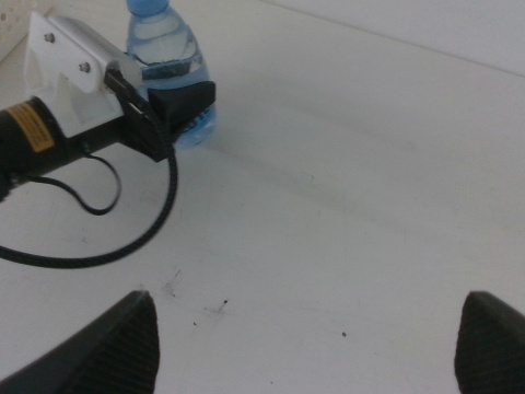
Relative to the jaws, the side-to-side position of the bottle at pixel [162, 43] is 4.0 in left.
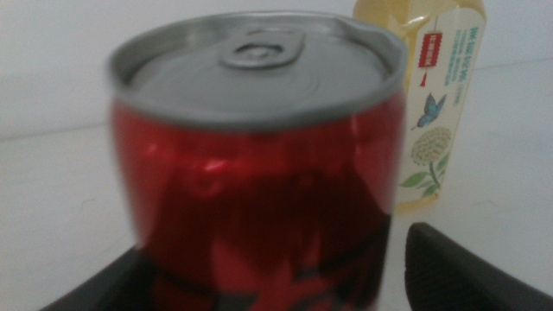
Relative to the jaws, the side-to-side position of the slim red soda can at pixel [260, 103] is 0.7 in left.
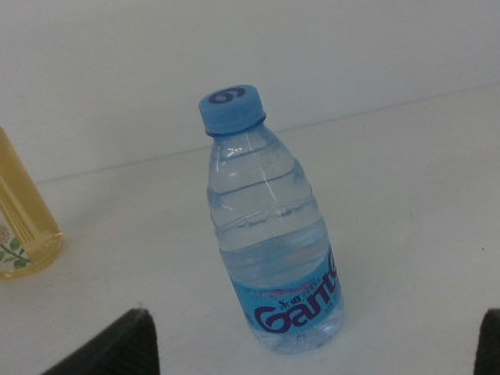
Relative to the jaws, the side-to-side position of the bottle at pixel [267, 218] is 0.7 in left.
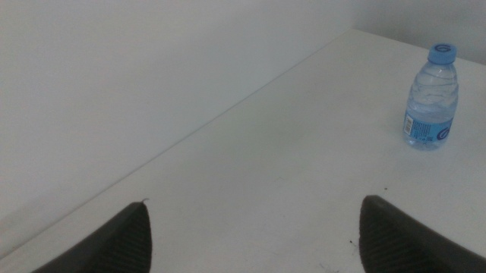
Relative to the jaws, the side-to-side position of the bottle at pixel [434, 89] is 10.1 in right.
